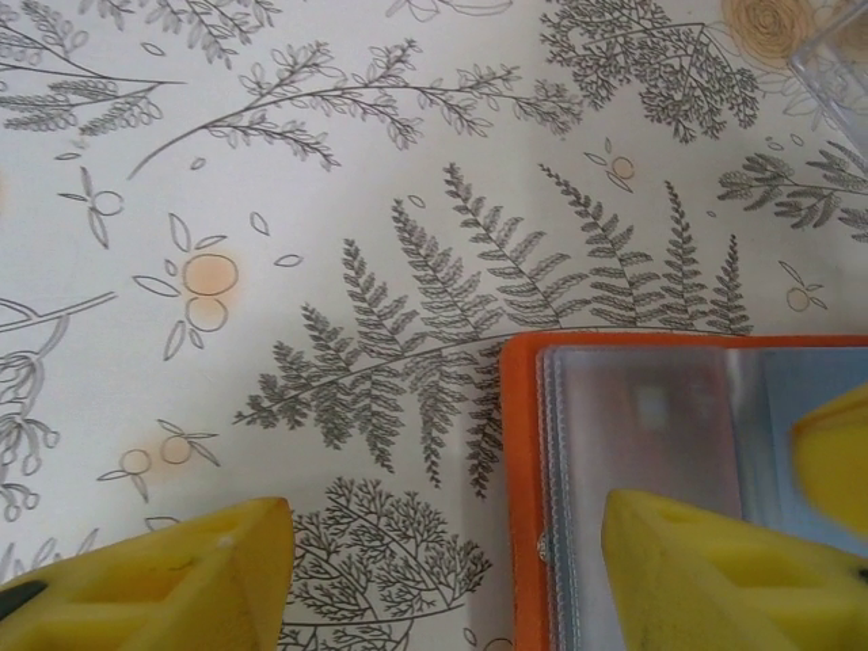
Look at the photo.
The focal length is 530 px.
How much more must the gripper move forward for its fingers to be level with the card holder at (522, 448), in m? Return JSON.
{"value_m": 0.031}
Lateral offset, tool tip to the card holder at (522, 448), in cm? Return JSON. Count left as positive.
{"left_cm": -1.8}
